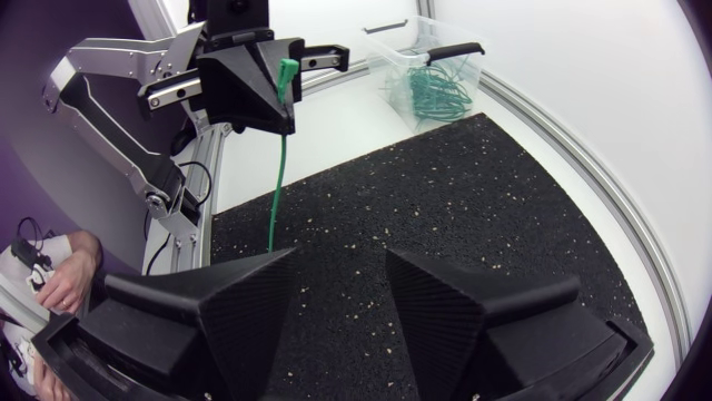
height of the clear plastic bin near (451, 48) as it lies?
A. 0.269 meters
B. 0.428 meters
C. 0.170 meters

C

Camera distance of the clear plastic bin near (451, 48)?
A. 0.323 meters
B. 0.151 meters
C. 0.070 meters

A

